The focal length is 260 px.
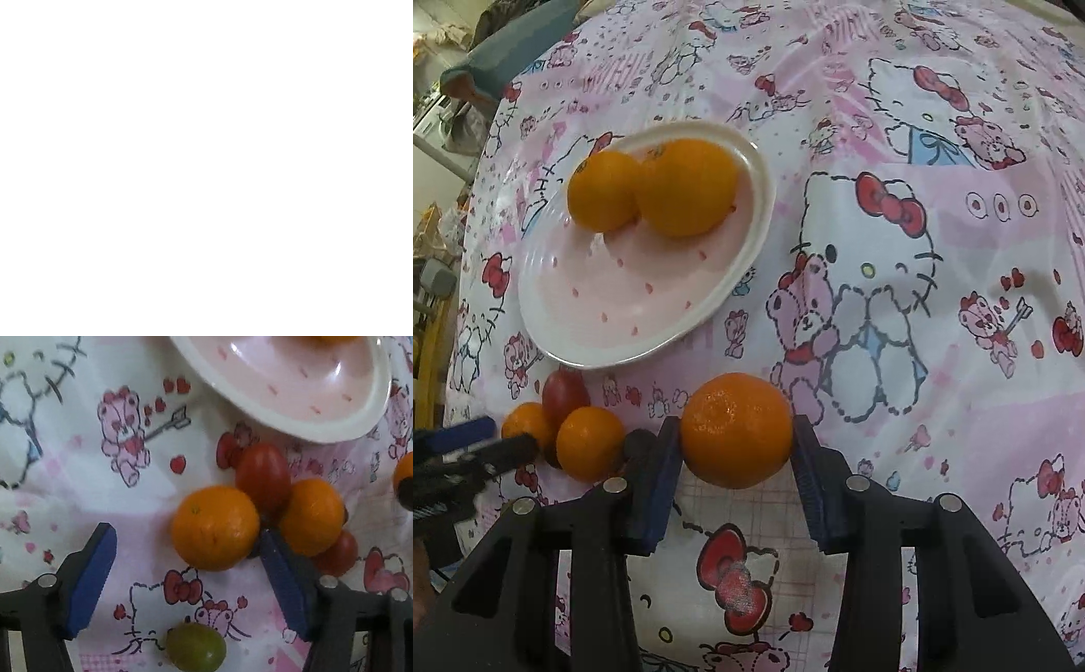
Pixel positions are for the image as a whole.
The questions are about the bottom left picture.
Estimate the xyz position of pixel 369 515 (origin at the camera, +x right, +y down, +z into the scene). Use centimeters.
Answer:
(12.7, 1.3, 17.7)

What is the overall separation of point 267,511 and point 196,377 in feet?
0.278

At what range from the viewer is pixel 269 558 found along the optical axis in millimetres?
111

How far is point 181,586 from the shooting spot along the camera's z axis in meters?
0.138

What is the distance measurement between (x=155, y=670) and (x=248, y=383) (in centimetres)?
18.3

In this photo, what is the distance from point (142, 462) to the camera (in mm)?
132

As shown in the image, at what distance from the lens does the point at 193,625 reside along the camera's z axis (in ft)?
0.433

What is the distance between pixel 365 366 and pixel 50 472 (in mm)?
238

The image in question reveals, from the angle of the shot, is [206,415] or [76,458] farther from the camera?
[206,415]

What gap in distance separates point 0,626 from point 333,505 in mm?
160

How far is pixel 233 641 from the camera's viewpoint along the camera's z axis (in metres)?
0.146

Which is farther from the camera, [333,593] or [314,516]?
[314,516]

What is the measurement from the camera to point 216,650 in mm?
123

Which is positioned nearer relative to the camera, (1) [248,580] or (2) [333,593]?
(2) [333,593]

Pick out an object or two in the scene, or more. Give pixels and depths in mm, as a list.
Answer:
- orange (216, 527): 116 mm
- green fruit (196, 651): 119 mm

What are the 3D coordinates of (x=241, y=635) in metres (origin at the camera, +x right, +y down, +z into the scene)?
(0.023, 0.083, 0.148)

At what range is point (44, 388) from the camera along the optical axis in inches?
4.18

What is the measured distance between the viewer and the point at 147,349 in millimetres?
125
